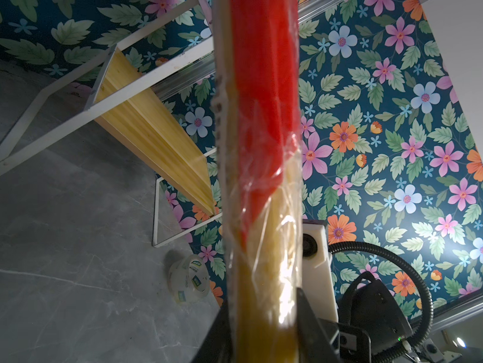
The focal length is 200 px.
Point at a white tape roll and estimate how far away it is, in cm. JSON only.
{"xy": [189, 281], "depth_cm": 47.1}
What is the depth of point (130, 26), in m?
0.405
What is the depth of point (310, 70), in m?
0.628
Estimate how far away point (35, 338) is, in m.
0.232
